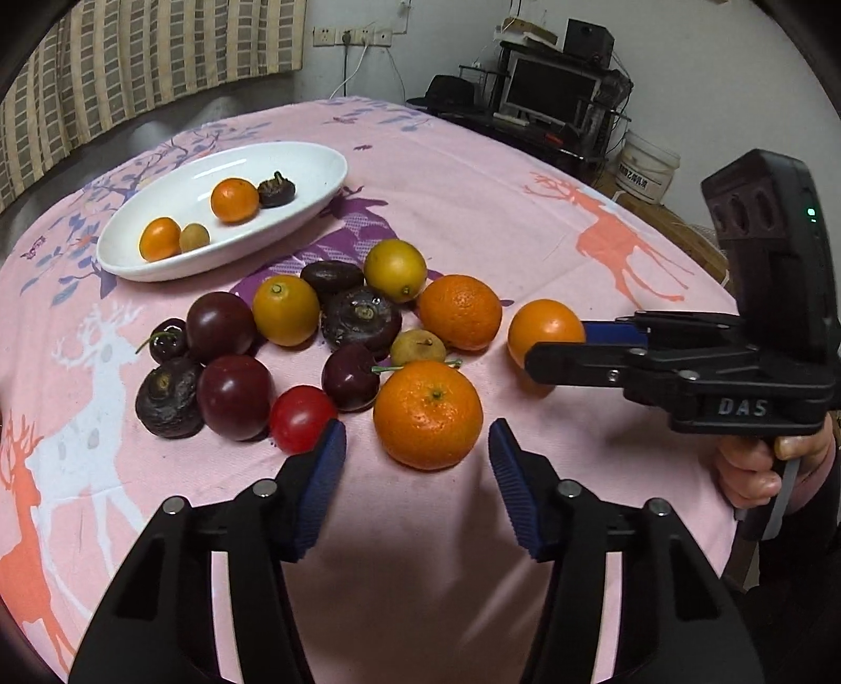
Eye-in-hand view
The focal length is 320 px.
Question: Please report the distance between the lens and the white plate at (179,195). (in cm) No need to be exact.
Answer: Approximately 26 centimeters

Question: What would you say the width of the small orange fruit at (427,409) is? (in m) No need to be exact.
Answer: Approximately 0.04 meters

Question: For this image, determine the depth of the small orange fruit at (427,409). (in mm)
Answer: Approximately 118 millimeters

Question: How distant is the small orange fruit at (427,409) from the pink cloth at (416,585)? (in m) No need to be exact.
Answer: Approximately 0.07 meters

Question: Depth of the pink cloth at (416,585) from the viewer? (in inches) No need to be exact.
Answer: Approximately 4 inches

